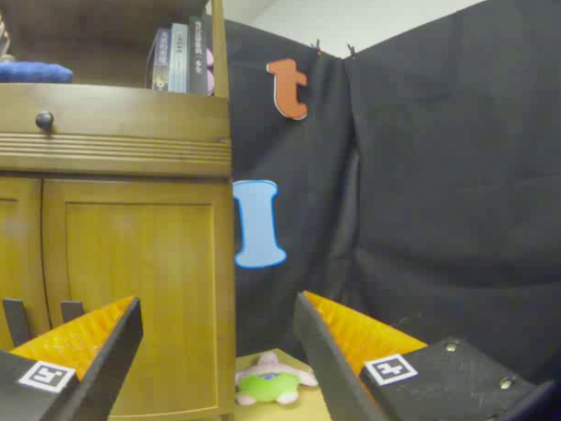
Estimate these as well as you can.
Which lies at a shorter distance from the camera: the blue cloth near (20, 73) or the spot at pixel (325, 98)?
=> The blue cloth near (20, 73), by the look of it.
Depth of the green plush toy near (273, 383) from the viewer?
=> Around 23.0 inches.
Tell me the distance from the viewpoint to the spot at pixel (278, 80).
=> I'd say 39.8 inches.
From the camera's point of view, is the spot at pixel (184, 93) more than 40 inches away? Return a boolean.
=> False
